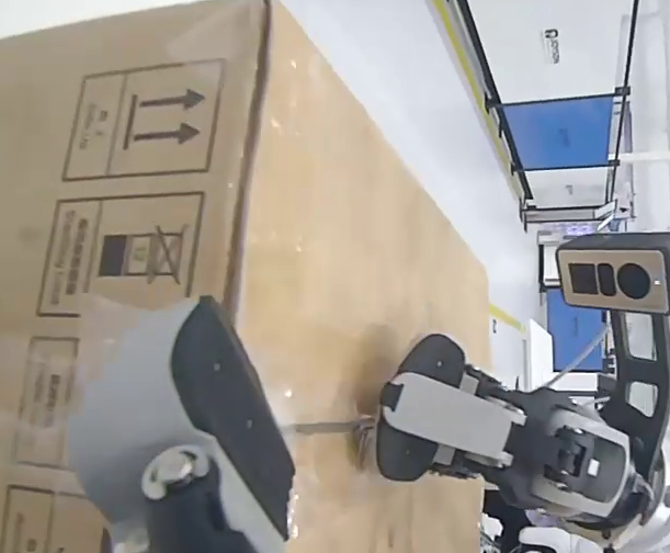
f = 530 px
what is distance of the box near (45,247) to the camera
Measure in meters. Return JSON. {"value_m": 0.17}
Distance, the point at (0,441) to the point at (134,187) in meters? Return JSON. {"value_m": 0.08}
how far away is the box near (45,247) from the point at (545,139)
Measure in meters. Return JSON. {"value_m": 4.86}
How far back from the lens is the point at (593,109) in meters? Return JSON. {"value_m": 3.85}
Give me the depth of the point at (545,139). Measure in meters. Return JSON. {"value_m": 4.46}
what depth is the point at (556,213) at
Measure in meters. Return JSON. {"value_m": 6.07}
